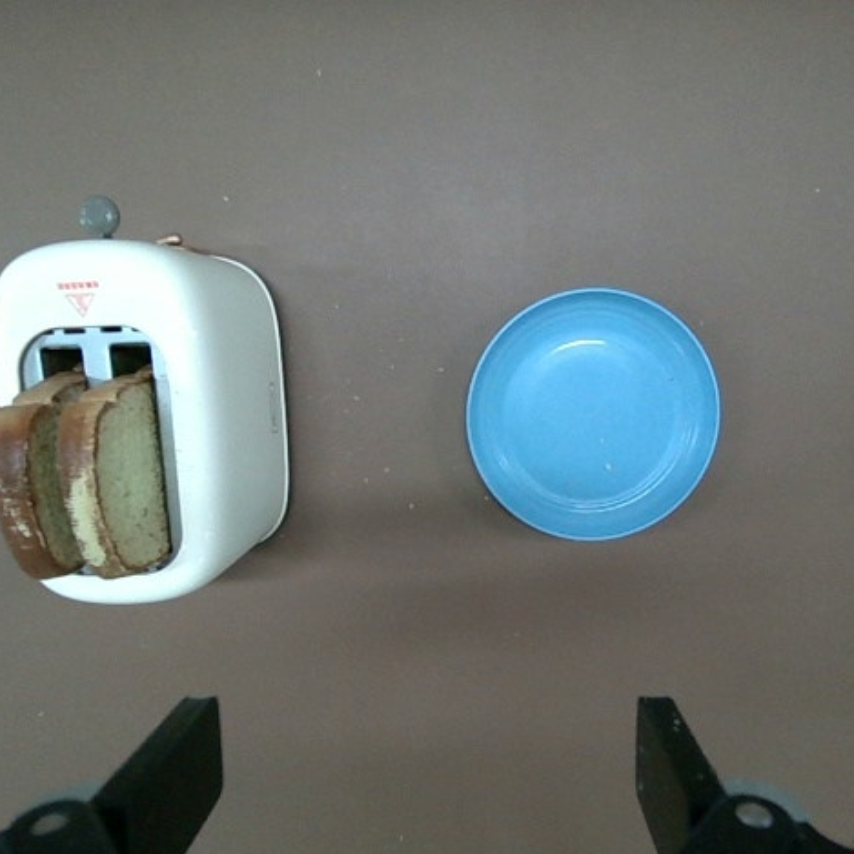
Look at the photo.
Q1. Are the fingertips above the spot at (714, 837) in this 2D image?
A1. Yes.

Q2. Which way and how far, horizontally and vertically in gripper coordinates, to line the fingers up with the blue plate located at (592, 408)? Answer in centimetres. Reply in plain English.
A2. The alignment correction needed for the blue plate located at (592, 408) in gripper coordinates is 10.3 centimetres right and 5.6 centimetres up.

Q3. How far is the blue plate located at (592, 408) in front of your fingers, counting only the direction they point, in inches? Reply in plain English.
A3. The approach-axis offset between the TCP and the blue plate located at (592, 408) is 16.1 inches.

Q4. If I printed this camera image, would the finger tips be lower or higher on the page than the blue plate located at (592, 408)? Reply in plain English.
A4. The finger tips are lower in the camera image.

